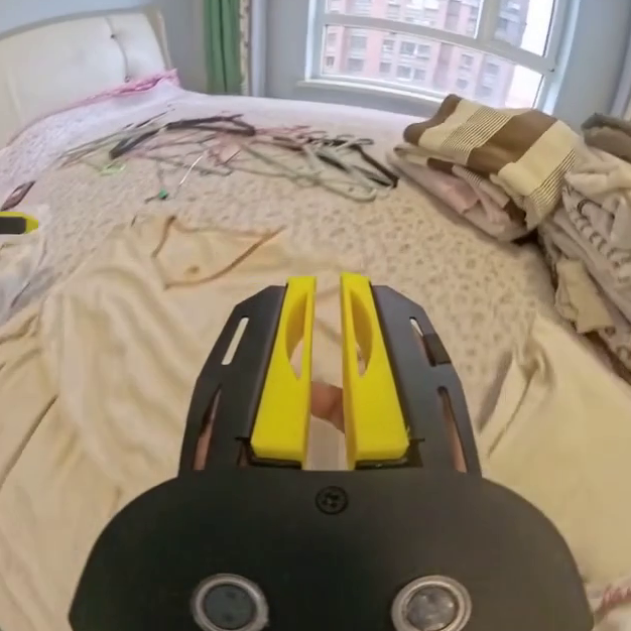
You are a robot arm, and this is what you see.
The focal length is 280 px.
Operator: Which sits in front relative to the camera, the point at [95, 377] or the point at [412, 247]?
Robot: In the depth comparison of the point at [95, 377] and the point at [412, 247], the closer one is the point at [95, 377].
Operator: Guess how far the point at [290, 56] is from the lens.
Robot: The depth of the point at [290, 56] is 156.7 centimeters.
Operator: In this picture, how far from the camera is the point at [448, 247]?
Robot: The point at [448, 247] is at a depth of 46.6 centimeters.
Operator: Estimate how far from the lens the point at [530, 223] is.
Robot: The range from the camera to the point at [530, 223] is 39.9 centimeters.
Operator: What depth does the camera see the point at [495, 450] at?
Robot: The point at [495, 450] has a depth from the camera of 21.9 centimeters.
